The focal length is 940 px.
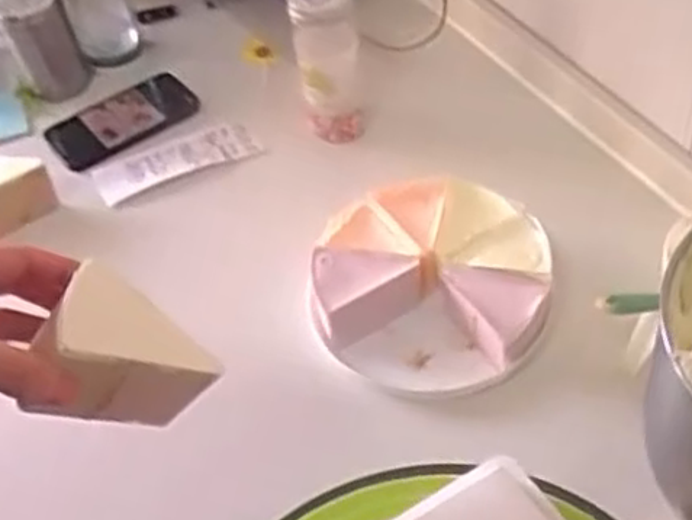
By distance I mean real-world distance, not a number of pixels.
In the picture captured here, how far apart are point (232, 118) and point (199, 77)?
0.269 feet

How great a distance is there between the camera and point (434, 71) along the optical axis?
1041mm

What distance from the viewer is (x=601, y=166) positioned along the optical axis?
91.5cm

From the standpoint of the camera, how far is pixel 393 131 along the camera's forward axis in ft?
3.42

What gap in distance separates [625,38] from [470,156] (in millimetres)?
216

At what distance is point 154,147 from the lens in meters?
0.98

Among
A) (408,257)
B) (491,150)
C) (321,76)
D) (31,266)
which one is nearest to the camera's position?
(31,266)

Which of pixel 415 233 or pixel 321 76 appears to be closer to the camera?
pixel 415 233

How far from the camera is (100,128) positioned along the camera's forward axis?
1.01 metres

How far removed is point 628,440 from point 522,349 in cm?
11.2

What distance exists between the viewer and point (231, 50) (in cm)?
109.6

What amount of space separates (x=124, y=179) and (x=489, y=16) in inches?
16.10

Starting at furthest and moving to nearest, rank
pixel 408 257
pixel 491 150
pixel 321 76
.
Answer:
pixel 491 150 → pixel 321 76 → pixel 408 257

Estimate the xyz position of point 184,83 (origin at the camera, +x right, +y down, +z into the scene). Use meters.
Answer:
(-0.164, -0.182, 1.048)

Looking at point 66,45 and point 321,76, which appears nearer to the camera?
point 321,76

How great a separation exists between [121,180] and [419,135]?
1.022 feet

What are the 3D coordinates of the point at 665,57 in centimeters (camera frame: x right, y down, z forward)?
(34.5, -21.7, 100.9)

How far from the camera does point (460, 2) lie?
1.04 m

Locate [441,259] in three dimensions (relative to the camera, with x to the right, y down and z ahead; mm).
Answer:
(80, 0, 777)

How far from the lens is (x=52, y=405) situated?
480mm

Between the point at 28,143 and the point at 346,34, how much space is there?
34.7 cm

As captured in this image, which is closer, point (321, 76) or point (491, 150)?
point (321, 76)

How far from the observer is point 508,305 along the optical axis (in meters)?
0.75
